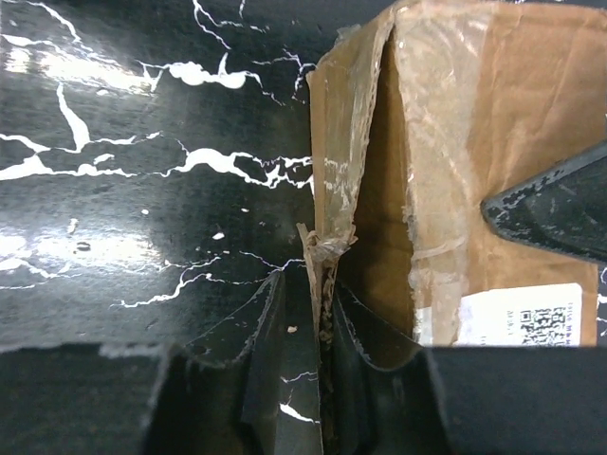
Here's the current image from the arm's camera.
1. Between pixel x=404, y=71 and pixel x=197, y=203, what's closest to the camera?
pixel x=404, y=71
2. Tell me if pixel x=281, y=406 is nearer to the camera than 30 centimetres. Answer yes or no.
Yes.
3. What's the distance from my viewpoint to pixel x=443, y=200 in centimetres? Number only.
10.1
4. What's the length of the vector from pixel x=186, y=115 to pixel x=443, y=200 in centimetres? Number only.
10.3
5. the depth at pixel x=165, y=413 in centimetres? Number only.
3.2
6. Based on this photo, what's the distance between pixel x=281, y=406 and pixel x=197, y=203 in centimetres? Number only.
10.1
